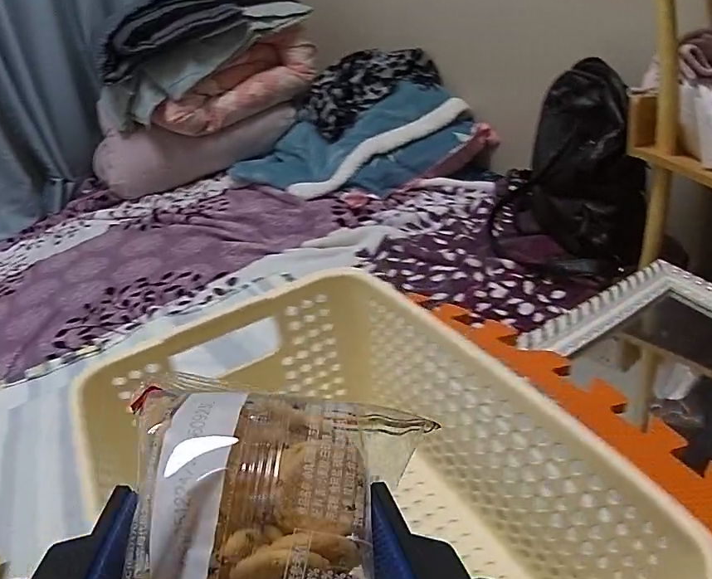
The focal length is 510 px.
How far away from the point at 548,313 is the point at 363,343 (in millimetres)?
393

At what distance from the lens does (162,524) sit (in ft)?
0.306

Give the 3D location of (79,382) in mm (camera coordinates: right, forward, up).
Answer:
(-154, 252, -50)

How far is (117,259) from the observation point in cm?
94.4

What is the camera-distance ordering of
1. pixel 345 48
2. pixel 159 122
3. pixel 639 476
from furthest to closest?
1. pixel 345 48
2. pixel 159 122
3. pixel 639 476

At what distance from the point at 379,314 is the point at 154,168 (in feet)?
3.638

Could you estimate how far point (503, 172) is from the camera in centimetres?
116.6

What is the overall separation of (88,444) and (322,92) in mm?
1116

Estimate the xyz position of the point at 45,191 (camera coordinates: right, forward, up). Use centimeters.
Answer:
(-88.6, 128.0, 32.0)

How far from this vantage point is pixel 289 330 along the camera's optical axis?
0.321 m

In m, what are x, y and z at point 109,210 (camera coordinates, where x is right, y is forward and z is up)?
(-0.620, 1.193, 0.220)

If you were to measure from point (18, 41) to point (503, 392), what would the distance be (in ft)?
5.034

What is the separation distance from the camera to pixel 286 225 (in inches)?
37.86

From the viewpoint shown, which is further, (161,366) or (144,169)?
(144,169)

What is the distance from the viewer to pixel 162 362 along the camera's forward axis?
0.934ft

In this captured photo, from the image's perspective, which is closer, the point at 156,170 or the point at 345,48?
the point at 156,170

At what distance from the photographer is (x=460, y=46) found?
3.619 feet

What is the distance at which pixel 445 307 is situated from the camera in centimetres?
49.5

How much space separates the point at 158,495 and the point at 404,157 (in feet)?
3.525

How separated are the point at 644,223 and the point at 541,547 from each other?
67.1cm

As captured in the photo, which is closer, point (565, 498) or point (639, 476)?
point (639, 476)

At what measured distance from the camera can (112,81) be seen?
1.080m

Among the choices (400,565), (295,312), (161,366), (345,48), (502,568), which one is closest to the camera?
(400,565)
